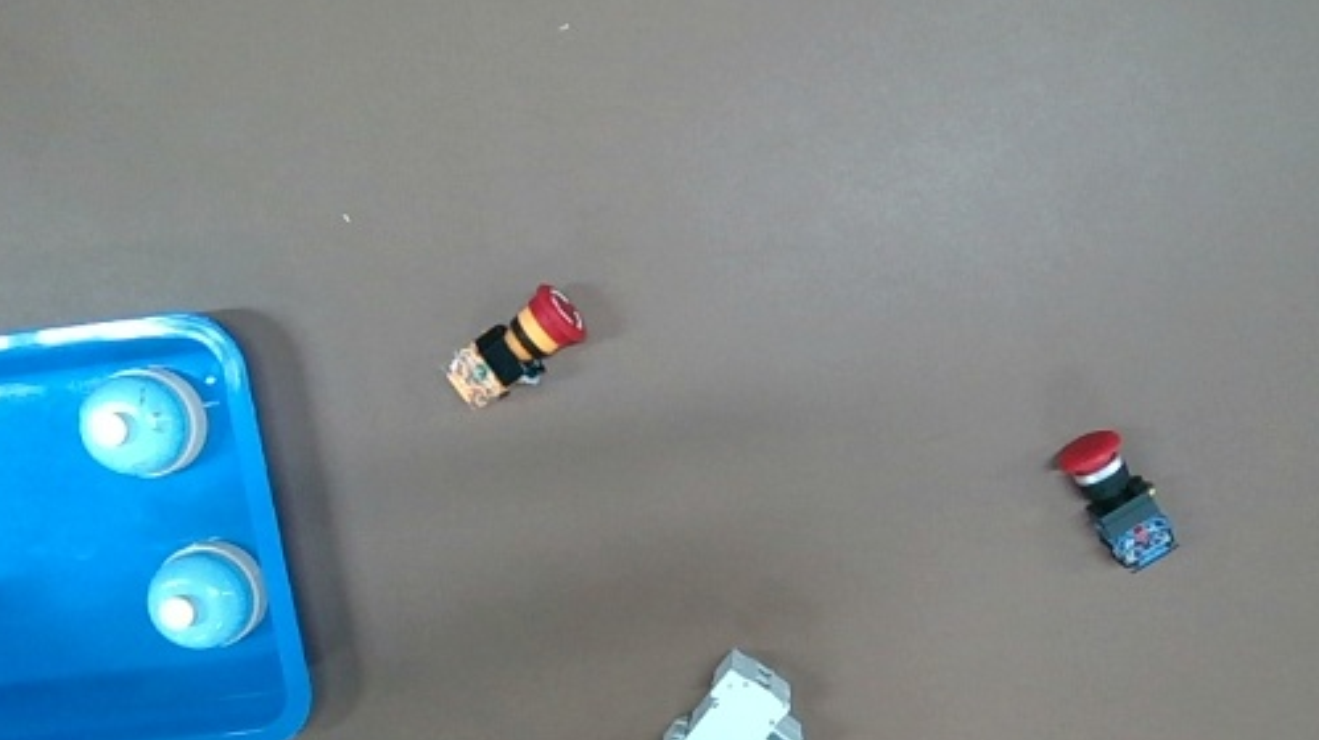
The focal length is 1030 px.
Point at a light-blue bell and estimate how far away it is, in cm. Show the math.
Position in the image: (144, 416)
Edge pixels: (142, 371), (142, 477)
Size in pixels = 477 - 371 = 106 px
True size: about 6.0 cm
Distance from the camera = focal length * true size / size in pixels = 1030 * 6.0 / 106 = 58.3 cm
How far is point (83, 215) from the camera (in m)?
0.593
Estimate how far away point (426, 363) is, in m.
0.603
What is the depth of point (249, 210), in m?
0.590
